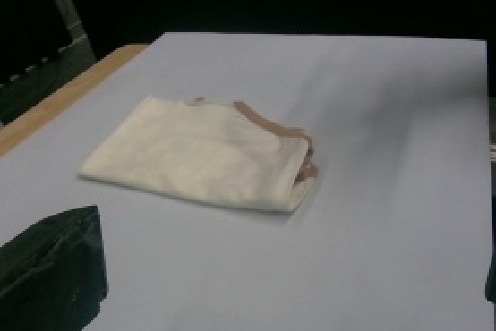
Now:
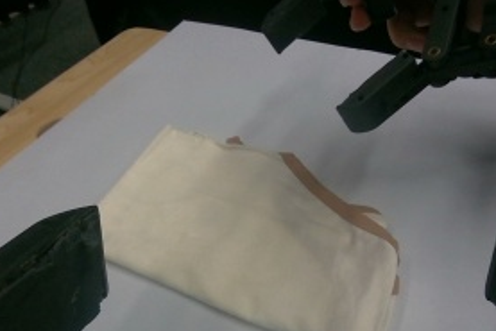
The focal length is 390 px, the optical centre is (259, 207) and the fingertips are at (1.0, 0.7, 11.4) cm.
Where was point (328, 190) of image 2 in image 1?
[268, 120]
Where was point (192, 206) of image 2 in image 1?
[166, 142]
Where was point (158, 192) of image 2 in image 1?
[141, 137]
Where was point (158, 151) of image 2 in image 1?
[141, 113]
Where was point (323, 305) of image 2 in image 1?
[256, 182]
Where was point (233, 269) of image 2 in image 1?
[195, 173]
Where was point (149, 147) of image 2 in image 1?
[134, 110]
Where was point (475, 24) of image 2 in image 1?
out of view
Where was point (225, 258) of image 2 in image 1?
[189, 168]
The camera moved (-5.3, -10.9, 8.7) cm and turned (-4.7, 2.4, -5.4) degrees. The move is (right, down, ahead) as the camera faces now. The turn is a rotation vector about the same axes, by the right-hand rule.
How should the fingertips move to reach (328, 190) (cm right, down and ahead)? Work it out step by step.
Match in image 1: (268, 120)
Lens distortion: small
Corrected for the turn = (268, 120) rotated by (4.7, -2.4, 5.4) degrees = (262, 86)
Parallax in y = 86 - 190 = -104 px
Pixels from centre = 86 - 207 = -121 px
Depth = (focal length * move down - pixels from centre * move ahead) / parallax = (390 * (-10.9) - (-121) * 8.7) / (-104) = (-4251 - (-1052.7)) / (-104) = -3198.3 / (-104) = 30.8 cm
Right of the camera = (x - centre x) * depth / focal length = (328 - 259) * 30.8 / 390 = 5.4 cm
Down from the camera = (y - centre y) * depth / focal length = (190 - 207) * 30.8 / 390 = -1.3 cm
Offset = (right, down, depth) - fingertips = (5.4, -1.3, 30.8) - (1.0, 0.7, 11.4) = (4.4, -2.0, 19.4) cm
Would closing now pinch that exact spot? no
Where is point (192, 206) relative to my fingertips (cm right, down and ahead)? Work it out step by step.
Match in image 1: (166, 142)
Lens distortion: small
Corrected for the turn = (166, 142) rotated by (4.7, -2.4, 5.4) degrees = (155, 98)
Parallax in y = 98 - 206 = -108 px
Pixels from centre = 98 - 207 = -109 px
Depth = (focal length * move down - pixels from centre * move ahead) / parallax = (390 * (-10.9) - (-109) * 8.7) / (-108) = (-4251 - (-948.3)) / (-108) = -3302.7 / (-108) = 30.6 cm
Right of the camera = (x - centre x) * depth / focal length = (192 - 259) * 30.6 / 390 = -5.3 cm
Down from the camera = (y - centre y) * depth / focal length = (206 - 207) * 30.6 / 390 = -0.1 cm
Offset = (right, down, depth) - fingertips = (-5.3, -0.1, 30.6) - (1.0, 0.7, 11.4) = (-6.3, -0.8, 19.2) cm
Would closing now pinch that exact spot? no
